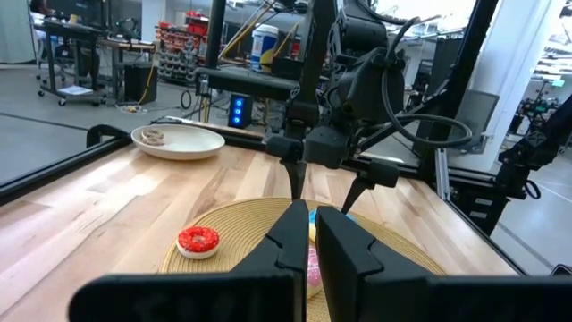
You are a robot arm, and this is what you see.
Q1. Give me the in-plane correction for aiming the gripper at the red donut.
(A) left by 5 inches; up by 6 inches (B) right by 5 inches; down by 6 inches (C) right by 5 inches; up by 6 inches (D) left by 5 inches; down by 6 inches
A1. (D) left by 5 inches; down by 6 inches

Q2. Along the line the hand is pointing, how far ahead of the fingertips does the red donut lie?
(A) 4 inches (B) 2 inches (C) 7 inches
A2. (C) 7 inches

